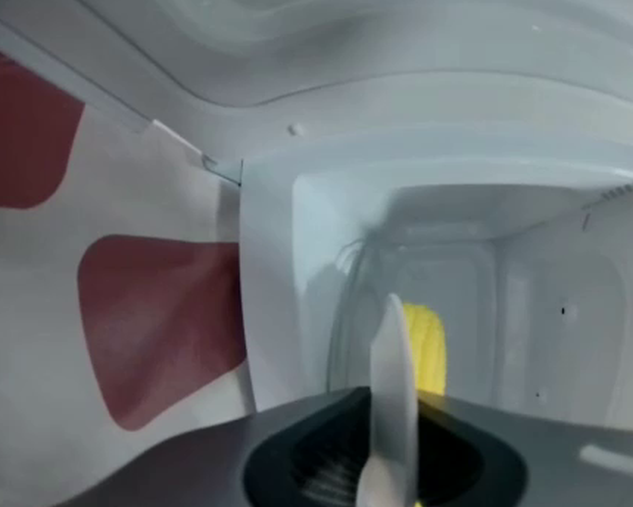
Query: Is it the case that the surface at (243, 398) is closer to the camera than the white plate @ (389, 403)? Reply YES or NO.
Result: NO
